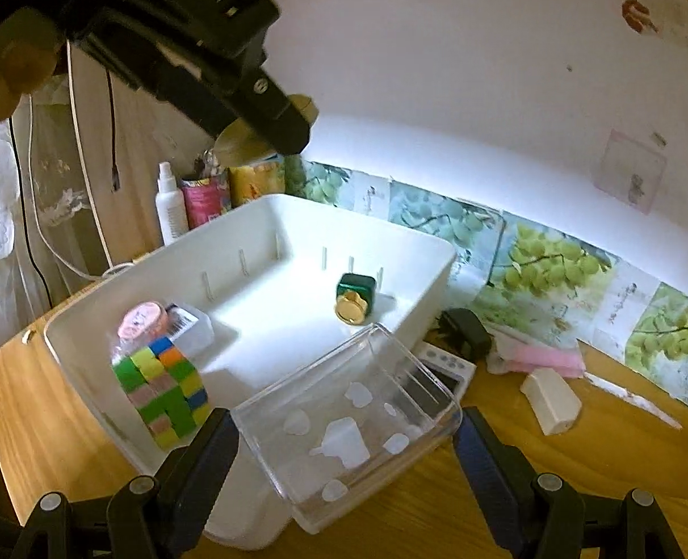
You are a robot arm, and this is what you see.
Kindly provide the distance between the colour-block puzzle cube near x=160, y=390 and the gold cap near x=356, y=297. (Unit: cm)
20.3 centimetres
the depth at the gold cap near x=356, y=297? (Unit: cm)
34.7 centimetres
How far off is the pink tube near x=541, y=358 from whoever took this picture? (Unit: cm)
29.2 centimetres
